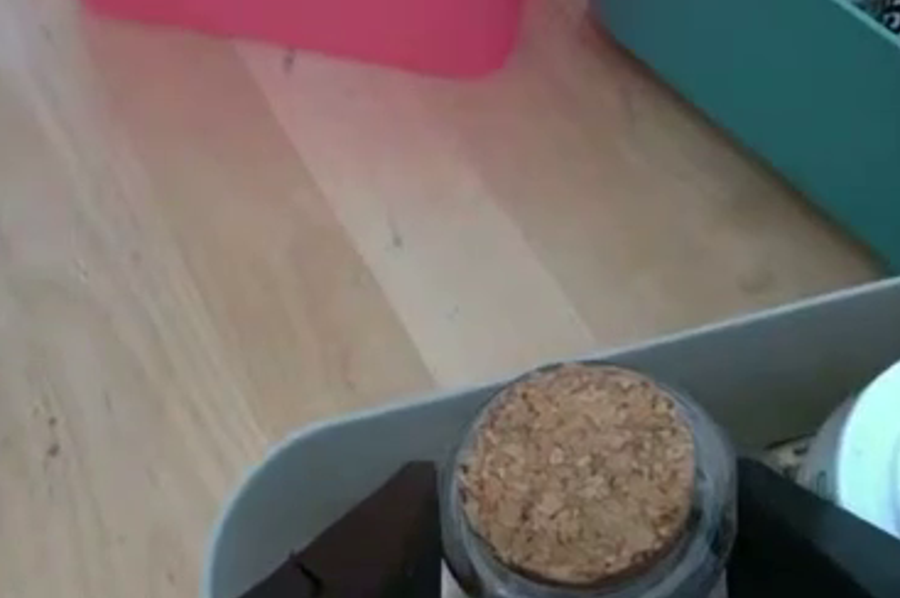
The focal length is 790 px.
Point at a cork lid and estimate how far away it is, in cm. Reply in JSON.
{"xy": [577, 461], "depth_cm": 9.3}
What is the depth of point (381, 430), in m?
0.133
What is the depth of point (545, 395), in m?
0.098
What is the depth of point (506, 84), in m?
0.263
